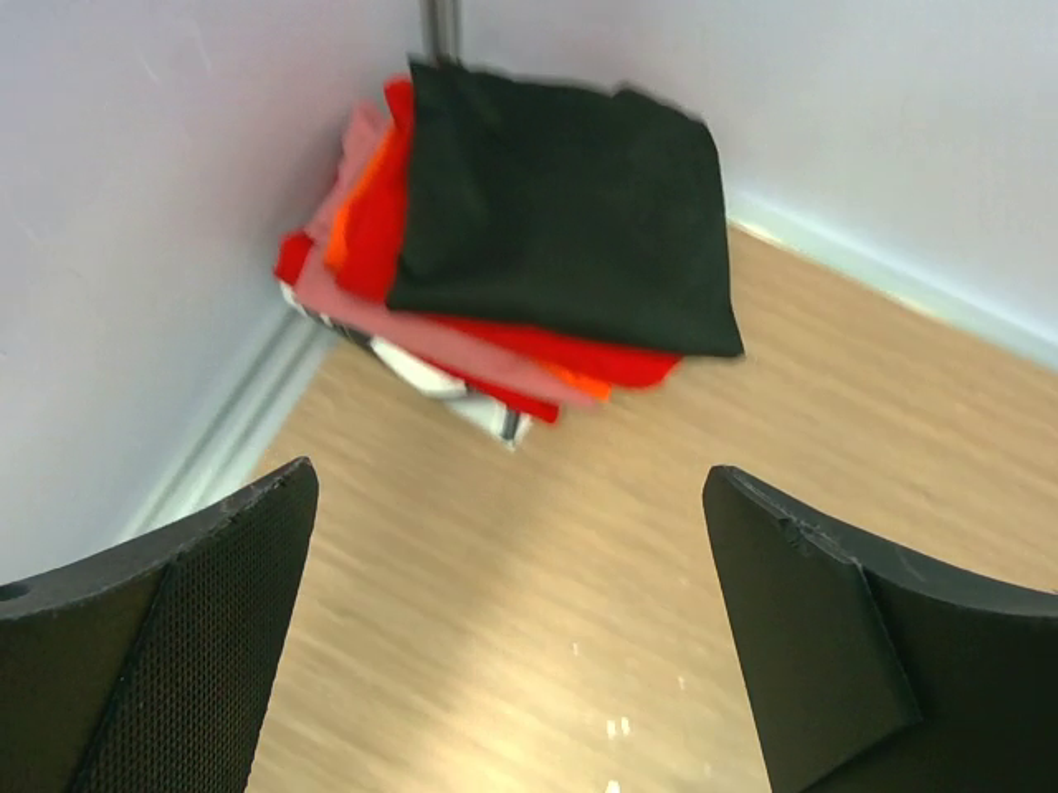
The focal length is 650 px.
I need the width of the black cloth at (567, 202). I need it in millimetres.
223 millimetres.
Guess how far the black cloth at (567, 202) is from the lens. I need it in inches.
17 inches.
